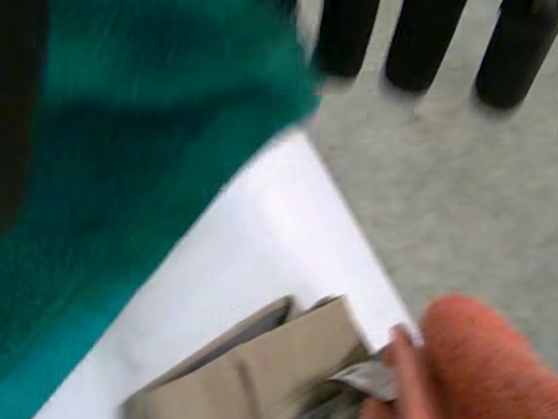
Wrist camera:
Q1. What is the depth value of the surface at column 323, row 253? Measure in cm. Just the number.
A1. 52.4

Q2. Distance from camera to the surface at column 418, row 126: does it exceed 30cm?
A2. yes

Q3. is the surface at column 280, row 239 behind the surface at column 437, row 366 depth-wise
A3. yes

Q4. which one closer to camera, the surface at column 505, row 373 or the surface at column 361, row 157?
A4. surface at column 505, row 373

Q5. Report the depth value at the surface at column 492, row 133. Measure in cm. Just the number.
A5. 56.5

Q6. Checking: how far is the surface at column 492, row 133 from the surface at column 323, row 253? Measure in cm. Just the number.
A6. 20.4

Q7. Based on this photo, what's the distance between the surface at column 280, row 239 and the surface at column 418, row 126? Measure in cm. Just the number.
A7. 21.2

